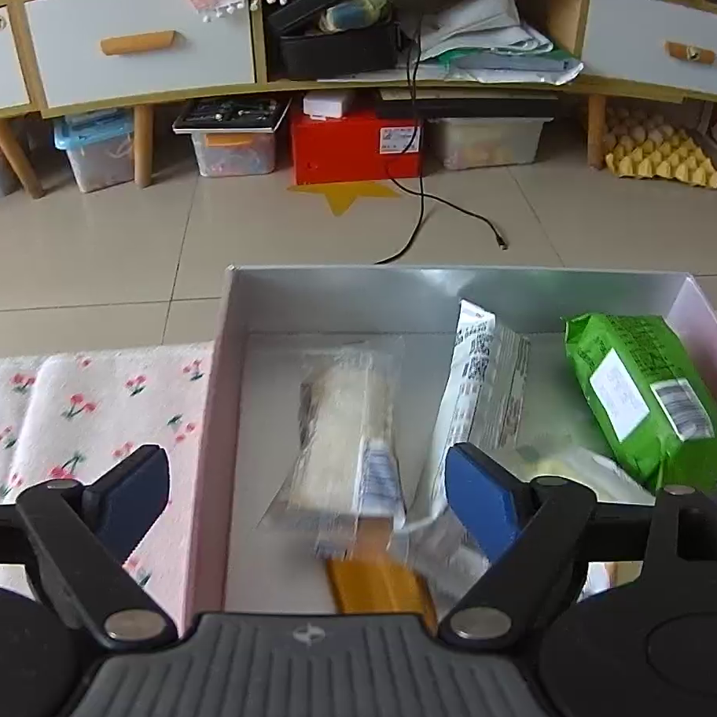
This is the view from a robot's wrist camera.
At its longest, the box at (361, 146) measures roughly 219 millimetres.
